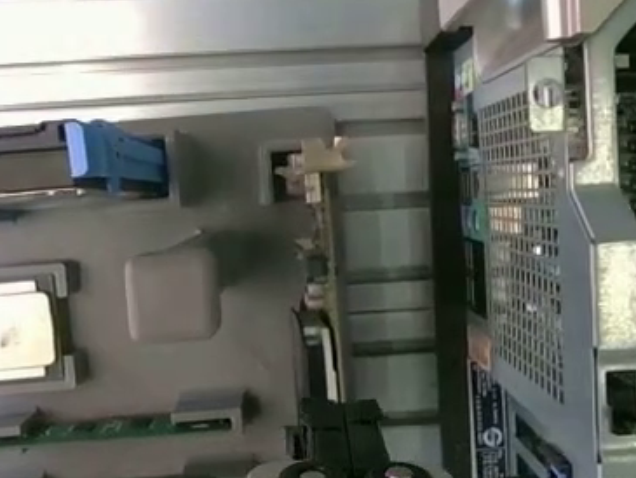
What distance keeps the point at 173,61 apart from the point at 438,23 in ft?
0.464

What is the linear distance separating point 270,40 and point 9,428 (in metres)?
0.239

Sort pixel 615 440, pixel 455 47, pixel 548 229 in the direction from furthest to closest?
pixel 455 47 > pixel 548 229 > pixel 615 440

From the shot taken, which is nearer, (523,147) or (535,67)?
(535,67)

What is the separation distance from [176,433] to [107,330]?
0.065 m

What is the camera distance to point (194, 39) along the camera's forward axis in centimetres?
36.2

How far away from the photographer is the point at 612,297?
0.206 metres

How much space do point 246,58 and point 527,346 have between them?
0.206 meters

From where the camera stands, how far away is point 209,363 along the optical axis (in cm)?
36.5

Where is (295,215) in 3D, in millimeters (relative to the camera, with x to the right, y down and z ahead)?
(-12, -13, 362)

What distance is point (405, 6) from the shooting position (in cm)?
36.5

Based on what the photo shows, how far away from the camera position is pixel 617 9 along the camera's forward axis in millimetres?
210

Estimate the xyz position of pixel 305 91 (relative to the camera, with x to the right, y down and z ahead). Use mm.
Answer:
(-7, -79, 366)

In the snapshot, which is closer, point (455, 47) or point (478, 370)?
point (455, 47)

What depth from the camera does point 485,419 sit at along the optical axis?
1.197 feet

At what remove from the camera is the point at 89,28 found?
359 millimetres

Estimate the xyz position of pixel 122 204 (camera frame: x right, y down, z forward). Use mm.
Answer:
(-102, -18, 358)

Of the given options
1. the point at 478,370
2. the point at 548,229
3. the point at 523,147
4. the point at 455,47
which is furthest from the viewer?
the point at 478,370

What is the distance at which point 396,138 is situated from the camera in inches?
14.54

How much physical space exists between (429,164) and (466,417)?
0.441 feet

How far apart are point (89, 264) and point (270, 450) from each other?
0.451 feet

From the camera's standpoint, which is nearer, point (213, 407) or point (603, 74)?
point (603, 74)

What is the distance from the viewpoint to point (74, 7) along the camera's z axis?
35.8 cm
